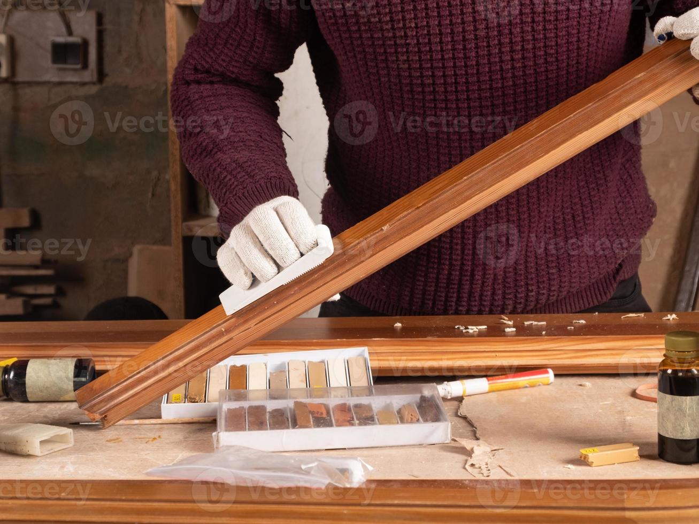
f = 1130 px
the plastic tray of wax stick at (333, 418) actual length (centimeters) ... 21
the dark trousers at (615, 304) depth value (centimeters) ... 145
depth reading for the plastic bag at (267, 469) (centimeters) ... 95
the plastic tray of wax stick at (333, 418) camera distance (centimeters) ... 104
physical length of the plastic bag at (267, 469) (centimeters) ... 19
